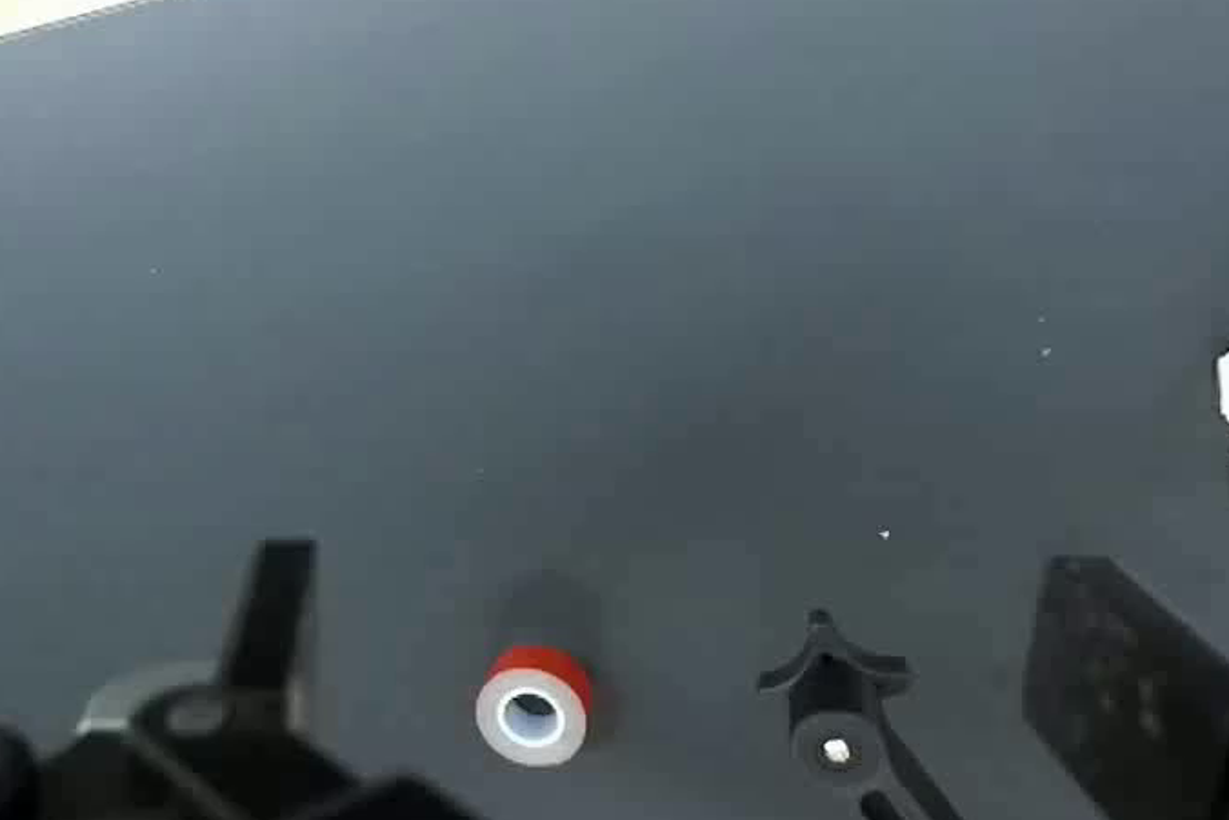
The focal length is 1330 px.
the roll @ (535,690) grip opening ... 52 millimeters
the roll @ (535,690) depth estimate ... 618 millimeters
